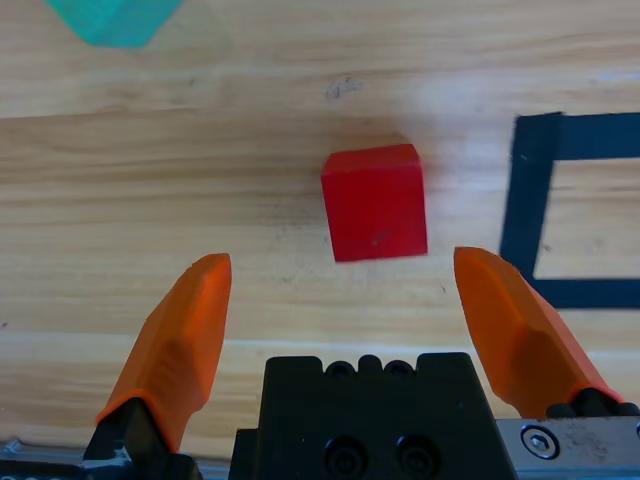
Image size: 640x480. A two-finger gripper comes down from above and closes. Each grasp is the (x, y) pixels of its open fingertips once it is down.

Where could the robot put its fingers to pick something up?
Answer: [[310, 200], [443, 186]]

